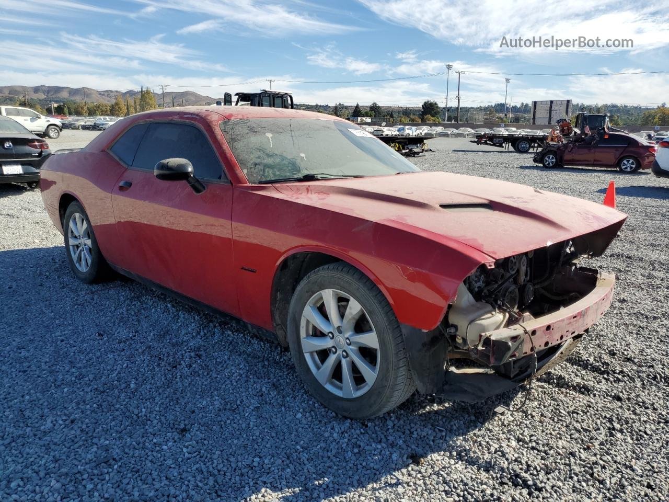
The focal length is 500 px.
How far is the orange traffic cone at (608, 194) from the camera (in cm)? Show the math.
Edges: (611, 180), (611, 207)
Physical span: about 22.8 cm
Apparent span = 207 - 180 = 27 px
Depth = focal length * physical span / apparent span = 500 * 22.8 / 27 = 422.2 cm
